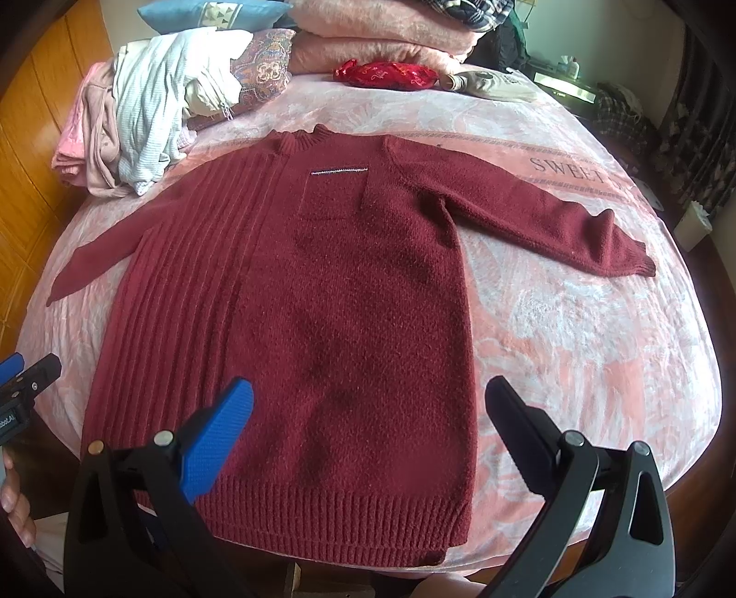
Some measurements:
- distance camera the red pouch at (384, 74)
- ~0.579 m
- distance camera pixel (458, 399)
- ~0.222 m
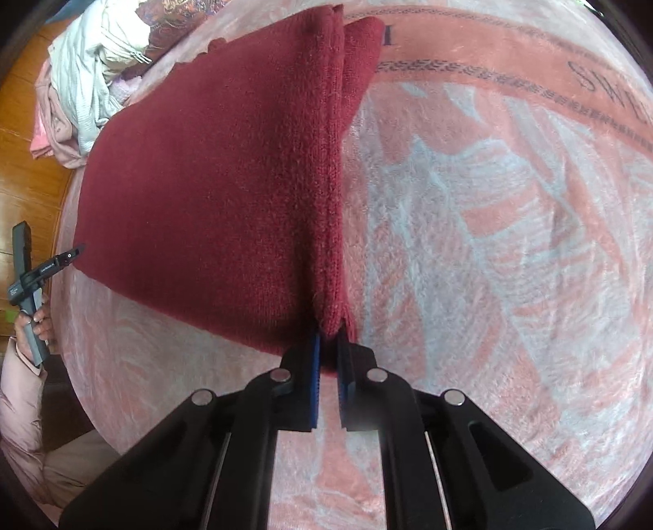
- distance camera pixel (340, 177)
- ~0.124 m
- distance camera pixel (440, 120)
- ~0.113 m
